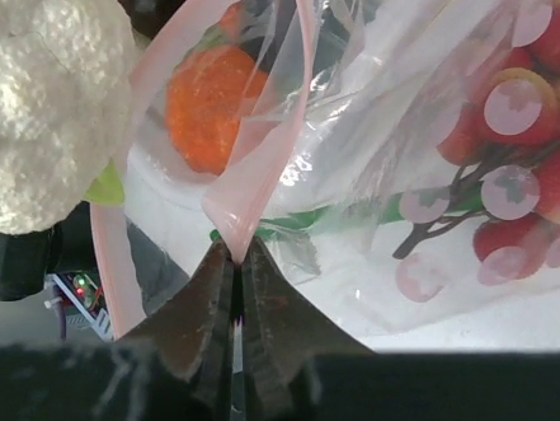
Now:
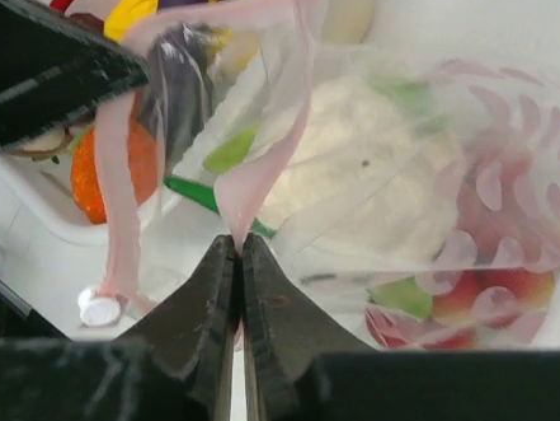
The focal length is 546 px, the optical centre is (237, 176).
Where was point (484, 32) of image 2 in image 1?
out of view
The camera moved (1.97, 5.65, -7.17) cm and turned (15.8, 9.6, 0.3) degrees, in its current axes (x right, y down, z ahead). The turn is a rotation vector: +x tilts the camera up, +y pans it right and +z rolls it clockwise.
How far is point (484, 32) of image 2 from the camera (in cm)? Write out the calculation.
Same point in image 1: out of view, so can't triangulate
Depth by eye: about 43.0 cm
